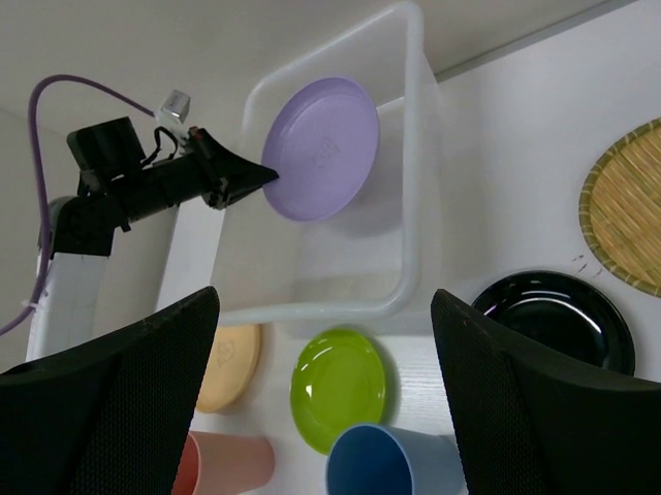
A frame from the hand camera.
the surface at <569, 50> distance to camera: 46.8 cm.
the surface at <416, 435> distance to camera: 35.9 cm.
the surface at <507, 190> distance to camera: 46.1 cm.
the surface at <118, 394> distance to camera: 8.3 cm.
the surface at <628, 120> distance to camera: 40.4 cm.
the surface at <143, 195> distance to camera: 47.0 cm.
